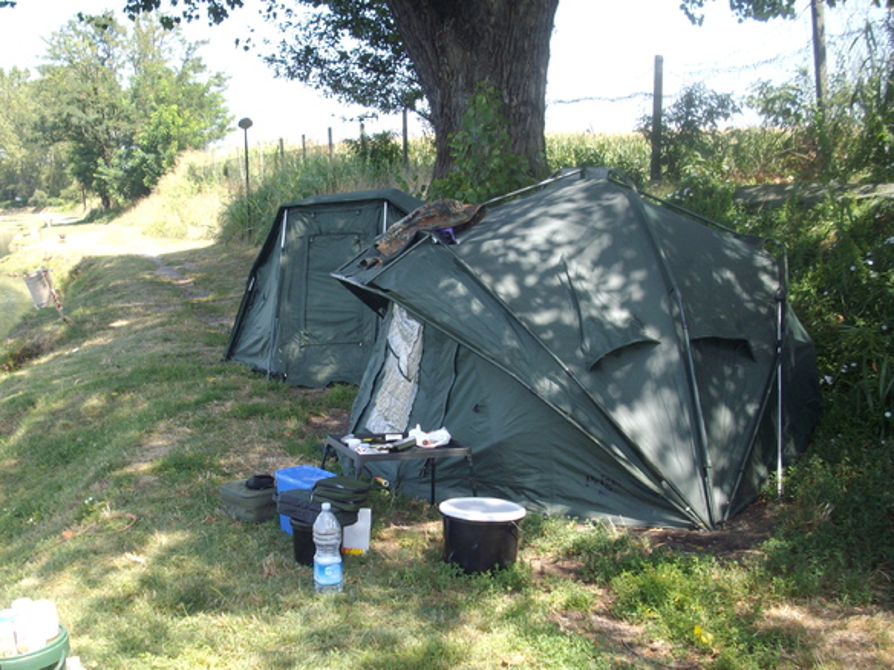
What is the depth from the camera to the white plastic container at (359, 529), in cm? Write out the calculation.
Edge pixels: (360, 508), (358, 555)
Actual span across the view ≈ 26.7 cm
Span in pixels = √((360 - 358)² + (555 - 508)²) = 47 px
Focal length ≈ 850 px
Distance = focal length × actual span / span in pixels = 850 × 26.7 / 47 = 482.9 cm
